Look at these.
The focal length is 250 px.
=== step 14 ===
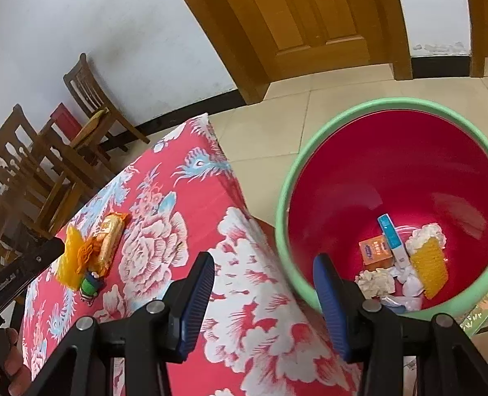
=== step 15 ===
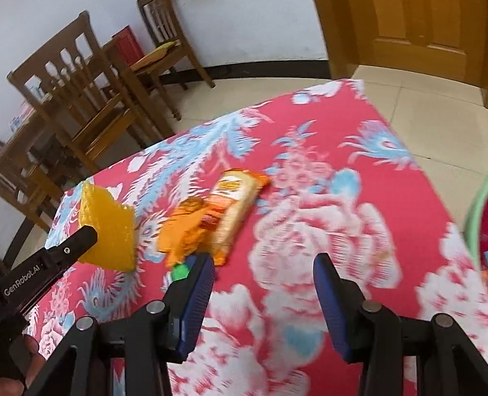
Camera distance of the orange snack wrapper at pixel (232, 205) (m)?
Roughly 0.216 metres

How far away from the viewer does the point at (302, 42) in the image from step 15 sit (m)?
Roughly 1.198 metres

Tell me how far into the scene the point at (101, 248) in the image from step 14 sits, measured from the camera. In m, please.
Roughly 0.291 metres

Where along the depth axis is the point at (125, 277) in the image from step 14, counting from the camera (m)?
Roughly 0.266 metres

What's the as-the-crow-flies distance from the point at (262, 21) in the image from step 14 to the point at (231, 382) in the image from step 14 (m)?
Roughly 1.544 metres

